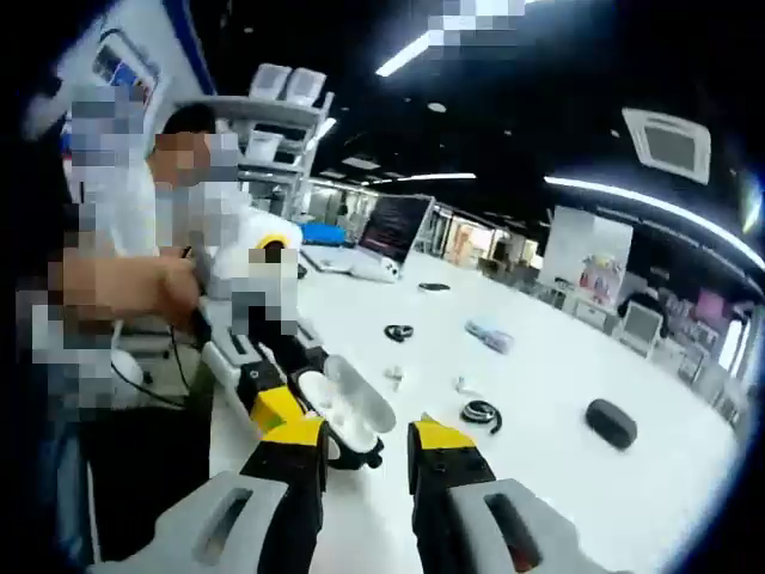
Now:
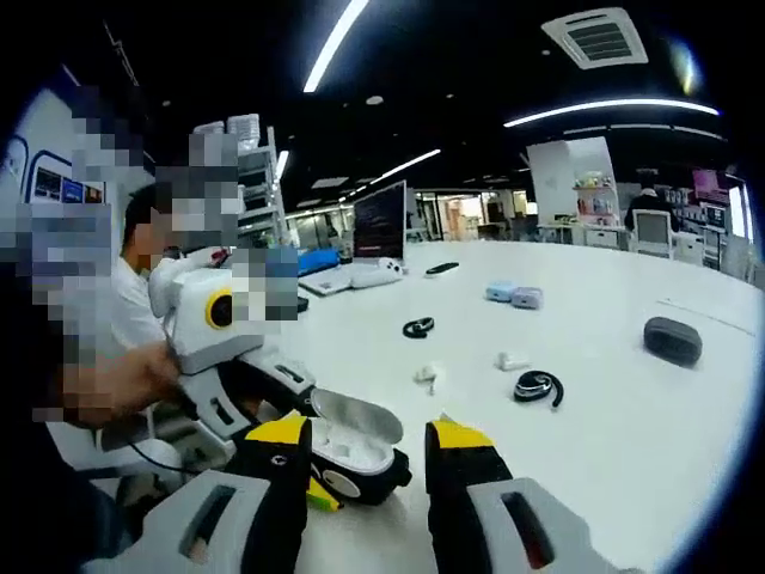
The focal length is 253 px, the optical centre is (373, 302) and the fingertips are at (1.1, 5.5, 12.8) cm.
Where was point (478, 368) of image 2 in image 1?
[438, 383]
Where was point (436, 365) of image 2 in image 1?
[405, 368]
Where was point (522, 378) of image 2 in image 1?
[472, 403]
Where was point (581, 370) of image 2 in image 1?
[523, 416]
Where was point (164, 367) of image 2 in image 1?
[185, 282]
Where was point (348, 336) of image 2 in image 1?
[335, 316]
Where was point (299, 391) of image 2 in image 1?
[308, 347]
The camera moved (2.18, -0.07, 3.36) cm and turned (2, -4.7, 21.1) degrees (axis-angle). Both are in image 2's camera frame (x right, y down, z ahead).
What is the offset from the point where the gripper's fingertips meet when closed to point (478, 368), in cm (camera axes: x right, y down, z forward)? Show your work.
Match in image 1: (438, 383)
Lens distortion: too large to triangulate
Estimated depth ≈ 21.6 cm
Right of the camera ≈ 9.8 cm
Down from the camera ≈ 6.2 cm
From the fingertips = (right, down, depth) − fingertips = (9.8, 6.2, 21.6) − (1.1, 5.5, 12.8) = (8.7, 0.7, 8.8) cm
Between the fingers? no
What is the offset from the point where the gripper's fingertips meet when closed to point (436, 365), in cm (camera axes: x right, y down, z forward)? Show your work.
Match in image 1: (405, 368)
Lens distortion: too large to triangulate
Estimated depth ≈ 23.6 cm
Right of the camera ≈ 6.2 cm
Down from the camera ≈ 6.1 cm
From the fingertips = (right, down, depth) − fingertips = (6.2, 6.1, 23.6) − (1.1, 5.5, 12.8) = (5.1, 0.6, 10.8) cm
Between the fingers? no
